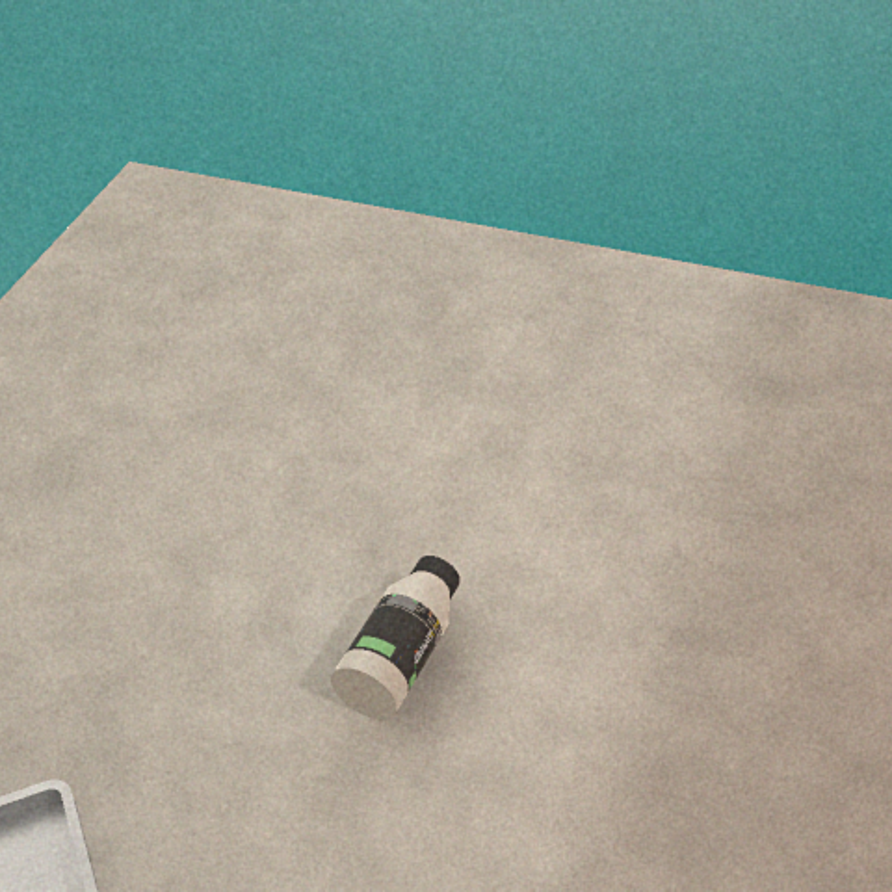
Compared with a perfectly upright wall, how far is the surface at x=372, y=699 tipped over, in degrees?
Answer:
Approx. 0 deg.
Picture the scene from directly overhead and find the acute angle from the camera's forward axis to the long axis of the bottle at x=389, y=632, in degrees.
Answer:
Approx. 25 deg.
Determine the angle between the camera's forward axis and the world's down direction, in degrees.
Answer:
Approx. 46 deg.
